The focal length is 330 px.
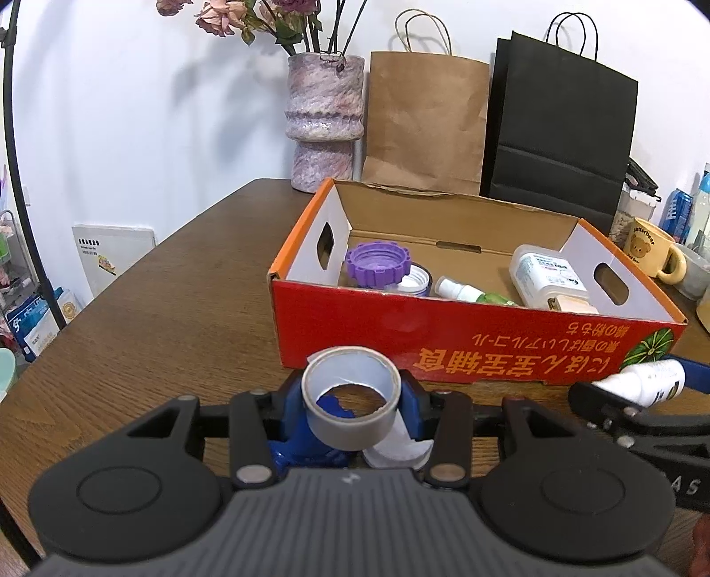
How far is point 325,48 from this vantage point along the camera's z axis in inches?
16.78

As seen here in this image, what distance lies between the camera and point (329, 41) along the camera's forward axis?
409 millimetres

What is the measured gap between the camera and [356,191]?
0.38 metres

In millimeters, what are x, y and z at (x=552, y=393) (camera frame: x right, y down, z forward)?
(151, 73, 211)

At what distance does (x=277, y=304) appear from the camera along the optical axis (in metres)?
0.19

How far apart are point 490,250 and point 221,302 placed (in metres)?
0.33

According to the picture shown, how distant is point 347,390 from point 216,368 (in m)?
0.09

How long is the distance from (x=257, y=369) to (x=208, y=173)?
2.075 ft

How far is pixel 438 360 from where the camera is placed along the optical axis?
0.668 feet

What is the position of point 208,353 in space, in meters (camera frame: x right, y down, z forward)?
(-0.108, 0.043, 0.229)

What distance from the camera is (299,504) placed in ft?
0.17

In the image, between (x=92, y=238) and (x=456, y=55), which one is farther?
(x=92, y=238)

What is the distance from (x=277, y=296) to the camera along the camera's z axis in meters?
0.19

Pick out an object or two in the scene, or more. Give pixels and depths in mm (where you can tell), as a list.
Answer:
- small spray bottle (466,293)
- purple lid (377,266): 268 mm
- brown paper bag (426,124): 500 mm
- brown table (169,320): 255 mm
- black paper bag (559,133): 418 mm
- vase (324,129): 477 mm

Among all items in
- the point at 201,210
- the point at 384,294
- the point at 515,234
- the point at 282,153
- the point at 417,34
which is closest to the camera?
the point at 384,294

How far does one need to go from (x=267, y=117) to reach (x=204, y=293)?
1.571ft

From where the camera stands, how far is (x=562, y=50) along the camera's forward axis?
34.2 cm

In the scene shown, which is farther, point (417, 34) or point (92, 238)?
point (92, 238)
